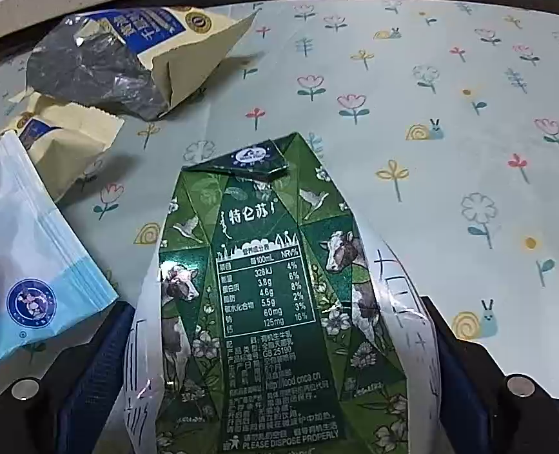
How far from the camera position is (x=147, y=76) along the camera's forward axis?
183mm

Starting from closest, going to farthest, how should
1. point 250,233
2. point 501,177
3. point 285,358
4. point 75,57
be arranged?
point 285,358 < point 250,233 < point 501,177 < point 75,57

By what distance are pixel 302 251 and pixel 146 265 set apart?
8.5 cm

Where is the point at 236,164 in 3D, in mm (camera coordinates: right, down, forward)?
(-13, -20, 125)

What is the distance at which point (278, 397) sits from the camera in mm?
89

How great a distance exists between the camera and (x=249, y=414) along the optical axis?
87mm

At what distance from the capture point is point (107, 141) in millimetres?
172

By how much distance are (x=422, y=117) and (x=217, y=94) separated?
0.384 feet

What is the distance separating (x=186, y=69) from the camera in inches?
7.85

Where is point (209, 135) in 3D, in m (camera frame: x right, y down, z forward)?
(-0.037, -0.048, 0.205)

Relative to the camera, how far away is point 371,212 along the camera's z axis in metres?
0.16

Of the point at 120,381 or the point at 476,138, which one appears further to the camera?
the point at 476,138

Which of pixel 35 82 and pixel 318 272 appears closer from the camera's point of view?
pixel 318 272

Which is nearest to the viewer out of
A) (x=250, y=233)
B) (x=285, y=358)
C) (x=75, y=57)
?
(x=285, y=358)

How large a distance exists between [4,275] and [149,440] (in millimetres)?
82

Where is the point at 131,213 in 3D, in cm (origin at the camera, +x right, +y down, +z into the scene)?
(-7.1, -0.6, 18.3)

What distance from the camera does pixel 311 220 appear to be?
11.3 cm

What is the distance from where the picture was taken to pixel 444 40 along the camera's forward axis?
0.23 m

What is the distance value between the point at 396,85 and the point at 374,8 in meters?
0.10

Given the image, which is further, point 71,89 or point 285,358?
point 71,89

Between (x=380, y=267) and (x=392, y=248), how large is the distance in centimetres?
5.1

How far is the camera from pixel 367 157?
17.9cm

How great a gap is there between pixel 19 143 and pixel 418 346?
15.9 cm
